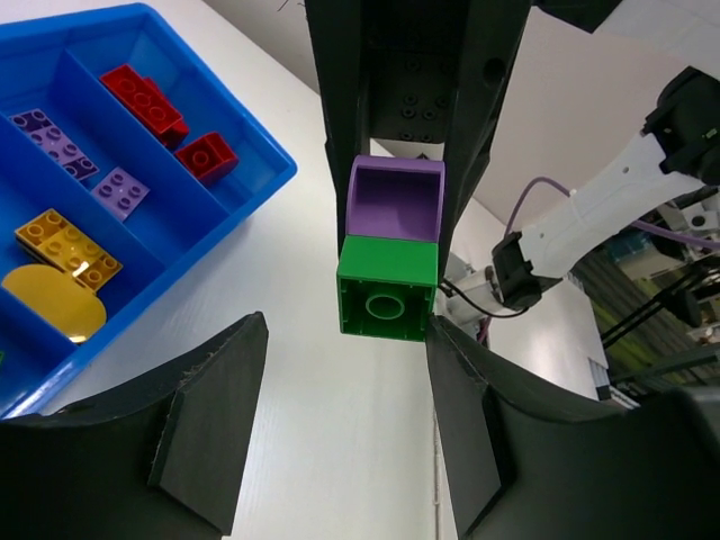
Scanning the photo from the right edge inward, does the yellow disc at x=50, y=306 show up earlier than the green lego at x=387, y=296?
Answer:
no
If a radar at the camera scanned the scene, which of the yellow disc at x=50, y=306 or the green lego at x=387, y=296 would give the longer echo delay?
Answer:
the yellow disc
If I push the yellow disc at x=50, y=306 from its left side, will it move toward the centre or away from the centre of the photo?
Answer:
toward the centre
A tight bounding box around the yellow lego at x=69, y=248 must grow to also include the green lego at x=387, y=296. Which side edge has to be pushed outward, the left or right one?
Answer:
right
At a constant speed, which of the yellow lego at x=69, y=248 or the green lego at x=387, y=296 would the camera reach later if heading straight for it?
Answer:
the yellow lego
